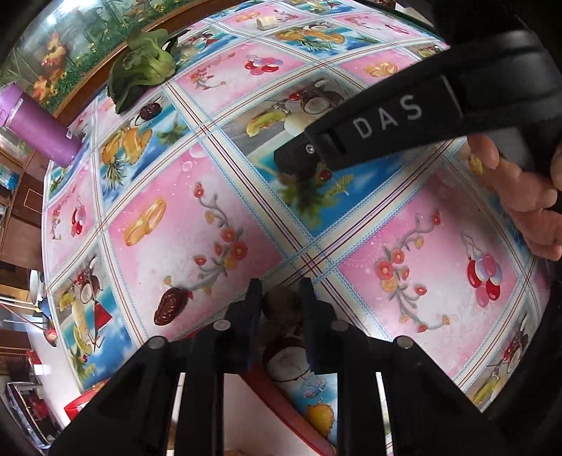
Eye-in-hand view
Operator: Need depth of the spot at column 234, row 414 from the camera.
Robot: 0.099 m
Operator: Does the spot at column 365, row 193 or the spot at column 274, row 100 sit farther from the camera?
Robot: the spot at column 274, row 100
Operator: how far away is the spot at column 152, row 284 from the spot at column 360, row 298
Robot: 0.148 m
